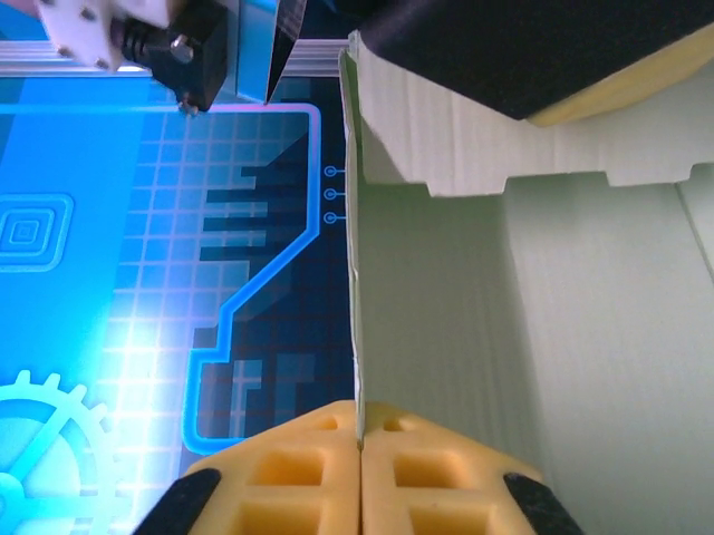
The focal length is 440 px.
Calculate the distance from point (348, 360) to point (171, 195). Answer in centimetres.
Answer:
About 33.4 cm, straight-line.
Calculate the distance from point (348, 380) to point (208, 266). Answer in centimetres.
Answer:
About 23.3 cm, straight-line.
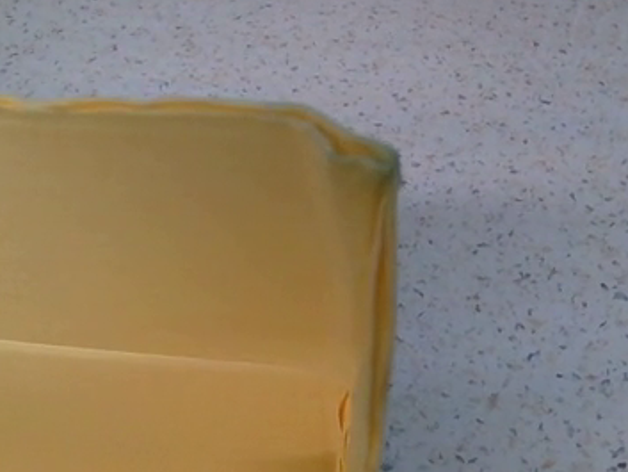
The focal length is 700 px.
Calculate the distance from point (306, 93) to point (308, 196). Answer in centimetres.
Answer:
About 27.5 cm, straight-line.
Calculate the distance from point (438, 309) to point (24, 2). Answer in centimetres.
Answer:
About 29.9 cm, straight-line.
